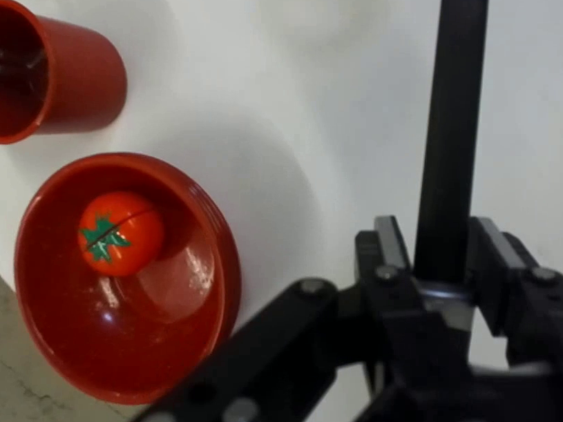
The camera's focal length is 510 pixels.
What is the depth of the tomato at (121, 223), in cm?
33.0
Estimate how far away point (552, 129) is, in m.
0.314
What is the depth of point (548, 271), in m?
0.132
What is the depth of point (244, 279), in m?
0.389
